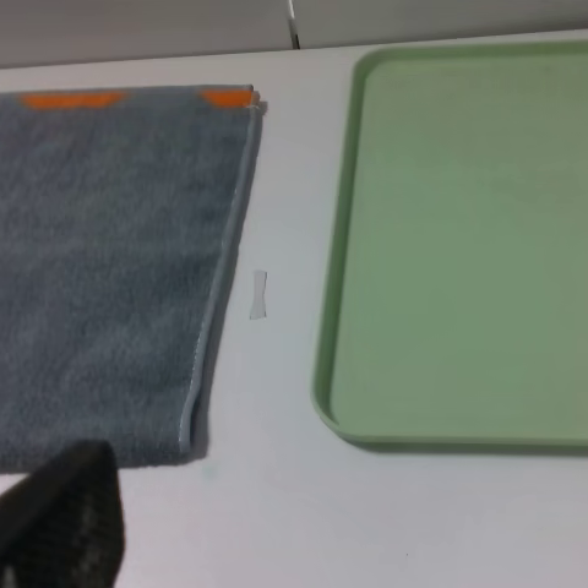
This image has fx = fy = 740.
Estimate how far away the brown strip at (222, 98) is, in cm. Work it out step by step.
True span ≈ 3.8 cm
Edge pixels: (205, 98), (251, 98)
Span in the image = 251 - 205 = 46 px
Depth = focal length × true span / span in the image = 740 × 3.8 / 46 = 61.1 cm
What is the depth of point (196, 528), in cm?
38.4
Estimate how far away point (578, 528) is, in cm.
37.3
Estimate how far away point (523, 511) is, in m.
0.380
